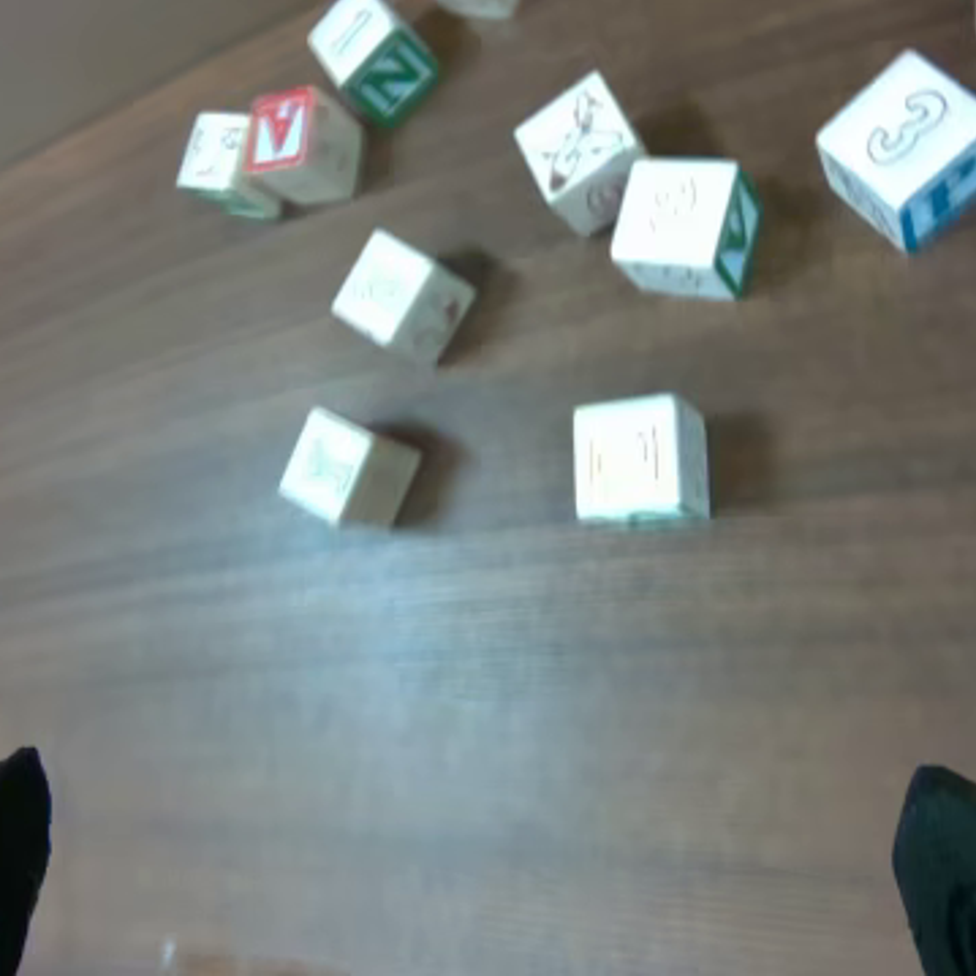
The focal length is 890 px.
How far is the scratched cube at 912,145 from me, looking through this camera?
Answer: 0.210 metres
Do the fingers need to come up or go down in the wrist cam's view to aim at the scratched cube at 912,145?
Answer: up
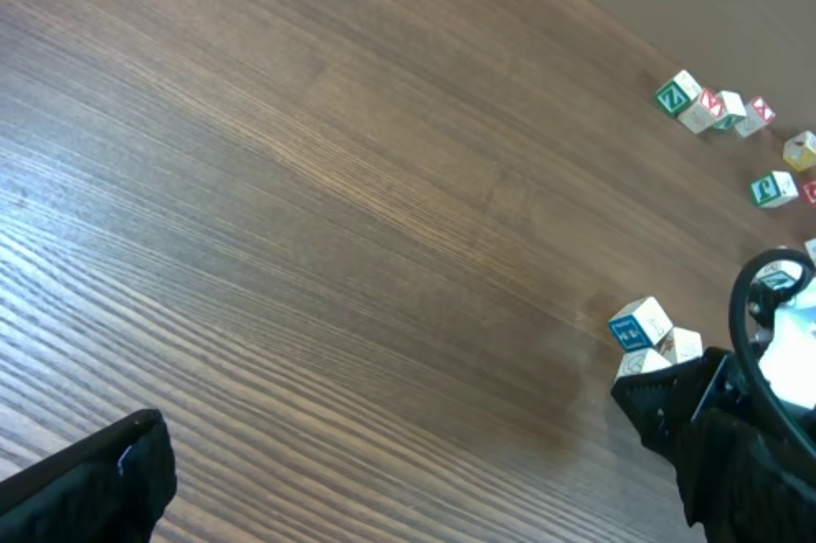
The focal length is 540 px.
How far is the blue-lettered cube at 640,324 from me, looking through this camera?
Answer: 0.404 metres
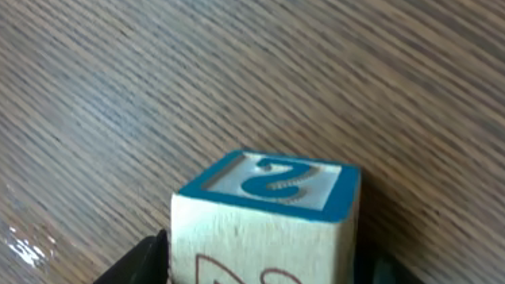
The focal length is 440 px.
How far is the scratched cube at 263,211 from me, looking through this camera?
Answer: 0.070 metres
